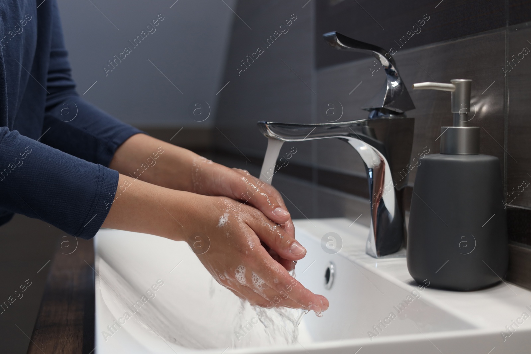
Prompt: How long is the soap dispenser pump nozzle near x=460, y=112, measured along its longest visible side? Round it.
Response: 6 centimeters.

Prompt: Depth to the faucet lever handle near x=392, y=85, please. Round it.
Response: 61 centimeters.

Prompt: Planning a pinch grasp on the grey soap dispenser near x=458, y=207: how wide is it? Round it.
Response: 7 centimeters.

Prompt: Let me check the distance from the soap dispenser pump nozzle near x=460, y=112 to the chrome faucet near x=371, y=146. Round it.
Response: 10 centimeters.

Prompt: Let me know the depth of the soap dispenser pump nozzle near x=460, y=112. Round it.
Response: 54 centimeters.

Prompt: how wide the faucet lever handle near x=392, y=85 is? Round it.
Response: 5 centimeters.

